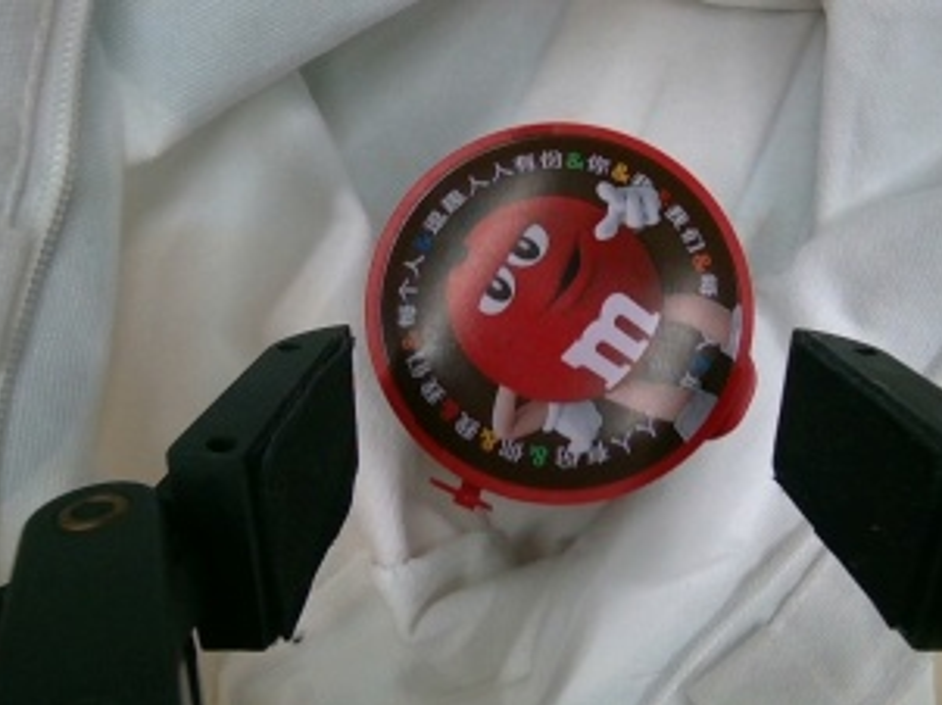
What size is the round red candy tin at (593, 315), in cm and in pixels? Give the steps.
Real size ~ 6.3 cm
Edges: (369, 315), (753, 315)
Size in pixels = 753 - 369 = 384 px
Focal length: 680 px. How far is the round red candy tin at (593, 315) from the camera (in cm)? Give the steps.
Distance from the camera = focal length * real size / size in pixels = 680 * 6.3 / 384 = 11.2 cm
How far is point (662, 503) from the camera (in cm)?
15.3
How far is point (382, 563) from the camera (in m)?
0.14
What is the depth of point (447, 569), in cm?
14.6
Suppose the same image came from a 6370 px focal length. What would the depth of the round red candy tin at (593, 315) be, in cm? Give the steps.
Distance from the camera = focal length * real size / size in pixels = 6370 * 6.3 / 384 = 104.5 cm
